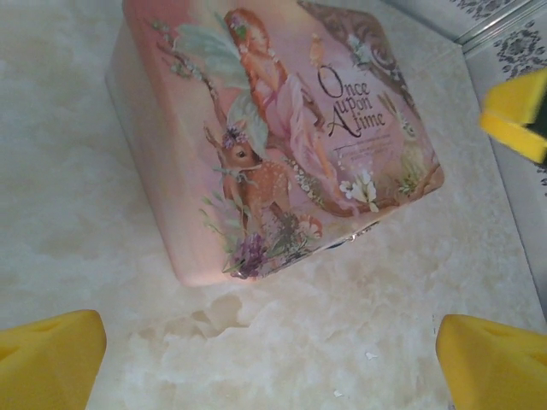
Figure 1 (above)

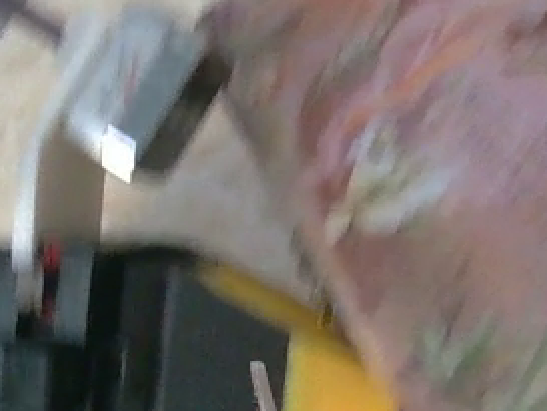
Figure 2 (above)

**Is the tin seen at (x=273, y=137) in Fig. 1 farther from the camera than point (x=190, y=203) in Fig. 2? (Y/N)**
N

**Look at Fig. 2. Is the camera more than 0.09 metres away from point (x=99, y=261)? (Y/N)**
Y

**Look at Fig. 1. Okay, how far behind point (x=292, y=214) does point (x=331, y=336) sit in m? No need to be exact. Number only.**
0.10

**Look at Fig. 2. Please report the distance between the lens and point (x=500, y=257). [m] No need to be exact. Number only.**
0.17

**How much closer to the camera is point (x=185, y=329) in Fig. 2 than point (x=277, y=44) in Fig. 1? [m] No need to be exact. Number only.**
0.04

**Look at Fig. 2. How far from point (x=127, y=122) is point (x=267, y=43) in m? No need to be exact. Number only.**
0.07

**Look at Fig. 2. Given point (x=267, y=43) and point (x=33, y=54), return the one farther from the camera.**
point (x=33, y=54)

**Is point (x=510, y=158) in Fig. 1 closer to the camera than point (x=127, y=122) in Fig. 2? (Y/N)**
N

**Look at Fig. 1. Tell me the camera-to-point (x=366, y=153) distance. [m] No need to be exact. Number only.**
0.26

